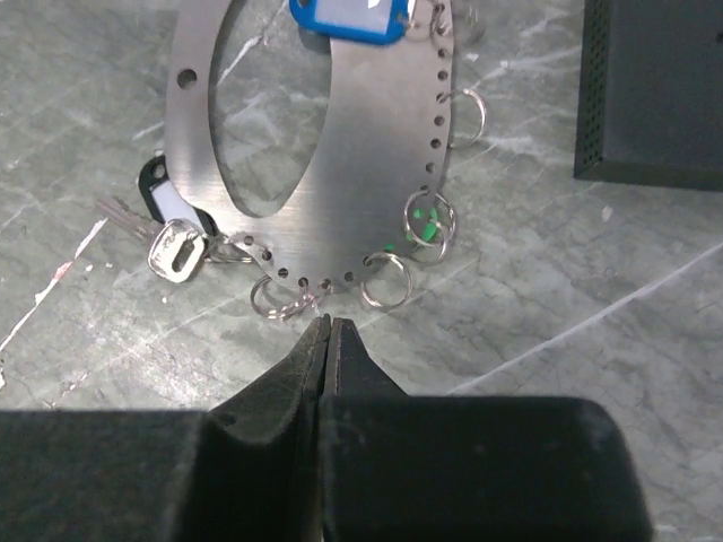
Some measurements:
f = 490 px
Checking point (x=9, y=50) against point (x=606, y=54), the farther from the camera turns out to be point (x=9, y=50).
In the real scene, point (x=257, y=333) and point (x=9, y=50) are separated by 170mm, point to point.
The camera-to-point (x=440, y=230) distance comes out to 201mm.
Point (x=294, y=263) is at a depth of 202mm.
